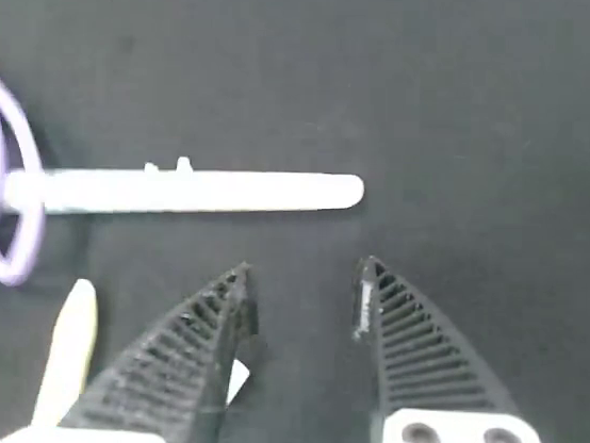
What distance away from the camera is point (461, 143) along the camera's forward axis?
212mm

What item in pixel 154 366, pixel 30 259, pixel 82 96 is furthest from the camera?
pixel 82 96

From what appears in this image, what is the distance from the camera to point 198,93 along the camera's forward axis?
0.219 meters

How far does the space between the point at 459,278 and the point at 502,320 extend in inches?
0.87

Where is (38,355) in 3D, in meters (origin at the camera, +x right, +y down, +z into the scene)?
(-0.097, 0.051, 0.183)

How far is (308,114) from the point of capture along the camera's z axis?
215 millimetres

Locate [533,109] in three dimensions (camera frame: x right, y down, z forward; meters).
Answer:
(0.108, -0.051, 0.218)

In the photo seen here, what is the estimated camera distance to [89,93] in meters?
0.218

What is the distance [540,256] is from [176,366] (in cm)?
16.0

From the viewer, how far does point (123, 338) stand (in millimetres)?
184

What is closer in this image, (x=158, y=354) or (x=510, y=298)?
(x=158, y=354)

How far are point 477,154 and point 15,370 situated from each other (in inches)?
8.11

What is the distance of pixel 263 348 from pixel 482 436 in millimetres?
117

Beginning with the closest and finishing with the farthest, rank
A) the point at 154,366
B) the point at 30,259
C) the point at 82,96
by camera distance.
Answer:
the point at 154,366 < the point at 30,259 < the point at 82,96

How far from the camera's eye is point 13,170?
191 millimetres

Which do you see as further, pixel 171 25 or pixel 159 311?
pixel 171 25

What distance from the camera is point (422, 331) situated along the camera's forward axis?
0.348 feet

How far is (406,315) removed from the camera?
113 millimetres

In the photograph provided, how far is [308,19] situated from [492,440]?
0.674 ft

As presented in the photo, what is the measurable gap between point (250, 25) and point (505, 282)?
0.537 feet

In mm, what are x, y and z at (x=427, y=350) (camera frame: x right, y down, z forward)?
(27, 27, 99)

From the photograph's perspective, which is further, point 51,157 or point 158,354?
point 51,157

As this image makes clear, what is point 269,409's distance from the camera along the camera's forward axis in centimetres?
17.8
